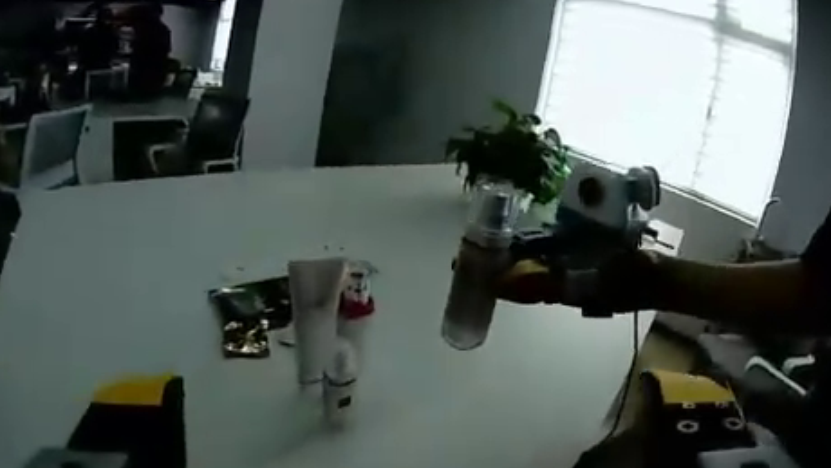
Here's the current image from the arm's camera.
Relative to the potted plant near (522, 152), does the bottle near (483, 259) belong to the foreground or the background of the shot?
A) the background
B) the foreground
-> B) the foreground
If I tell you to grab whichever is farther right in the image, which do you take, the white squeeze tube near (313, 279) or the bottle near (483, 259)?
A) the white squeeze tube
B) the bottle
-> B) the bottle
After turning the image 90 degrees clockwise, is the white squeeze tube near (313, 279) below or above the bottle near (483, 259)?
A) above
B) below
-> A) above
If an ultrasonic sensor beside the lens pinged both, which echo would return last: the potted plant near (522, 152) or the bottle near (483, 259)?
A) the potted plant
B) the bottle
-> A) the potted plant
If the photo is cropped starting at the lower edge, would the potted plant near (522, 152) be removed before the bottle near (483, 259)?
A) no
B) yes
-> A) no
